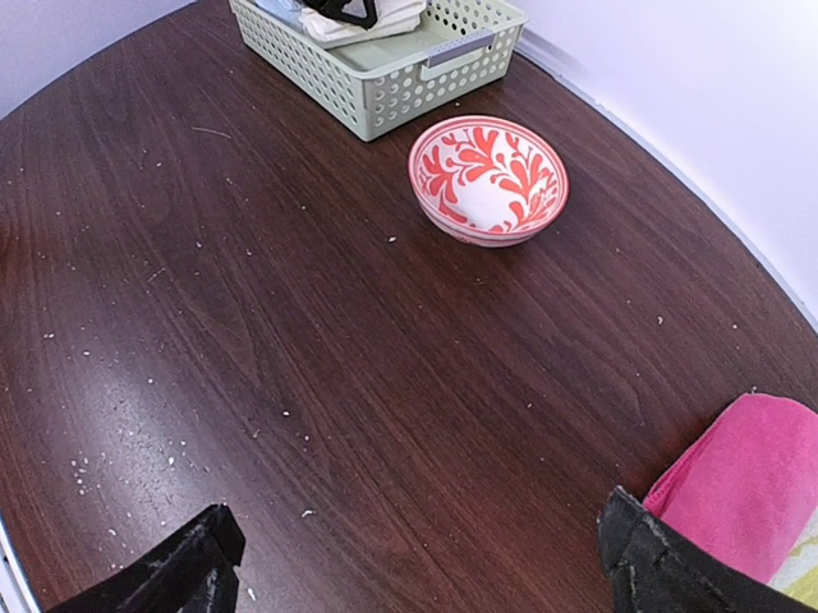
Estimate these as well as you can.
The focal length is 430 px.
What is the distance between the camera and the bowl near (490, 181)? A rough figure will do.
About 339 mm.
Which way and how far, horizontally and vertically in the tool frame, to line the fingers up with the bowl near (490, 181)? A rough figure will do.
58 mm to the right, 41 mm up.
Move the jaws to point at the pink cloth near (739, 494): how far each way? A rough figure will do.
195 mm to the right, 97 mm down.
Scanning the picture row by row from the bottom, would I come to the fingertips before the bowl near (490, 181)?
Yes.
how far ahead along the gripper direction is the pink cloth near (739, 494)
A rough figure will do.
About 70 mm.
